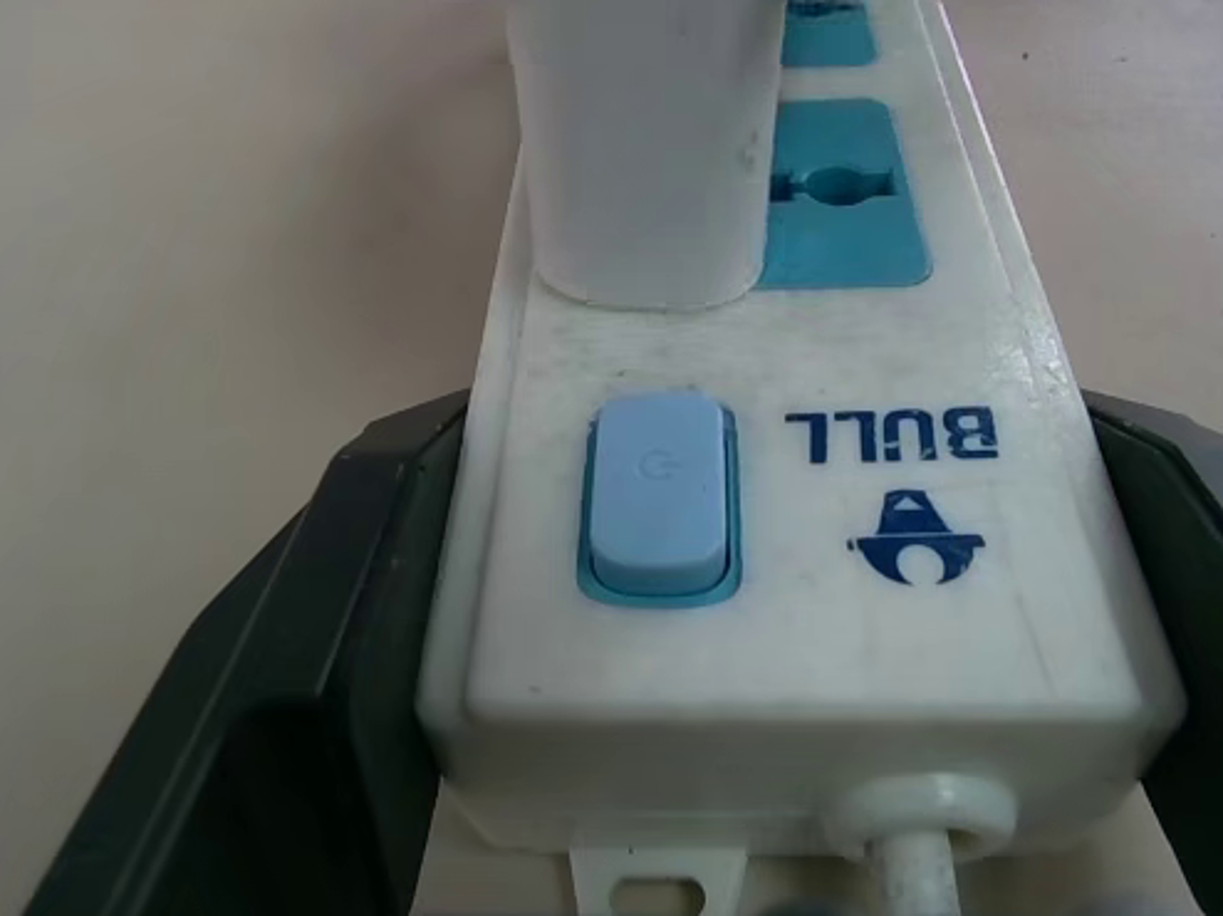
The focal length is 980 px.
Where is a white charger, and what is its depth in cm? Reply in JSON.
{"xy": [644, 45], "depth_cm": 7.3}
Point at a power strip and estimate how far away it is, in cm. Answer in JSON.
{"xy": [865, 493], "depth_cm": 8.4}
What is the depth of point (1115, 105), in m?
0.178
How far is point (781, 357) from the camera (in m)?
0.095
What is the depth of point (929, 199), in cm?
11.1
